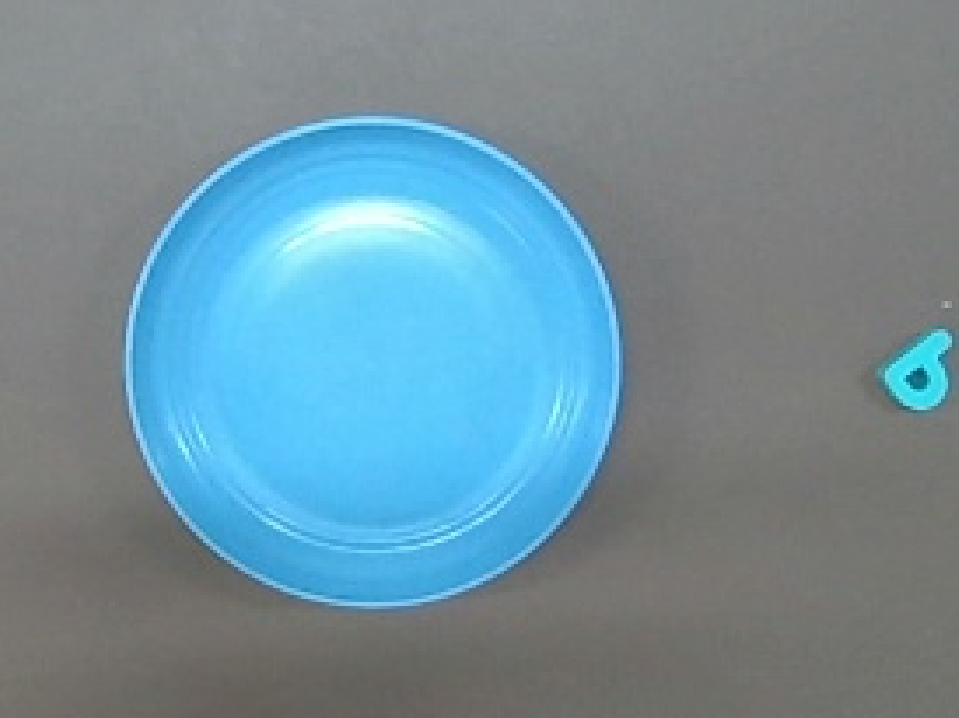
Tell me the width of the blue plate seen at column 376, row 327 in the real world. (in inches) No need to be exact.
about 8 inches
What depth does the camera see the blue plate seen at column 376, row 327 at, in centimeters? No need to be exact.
about 56 centimeters
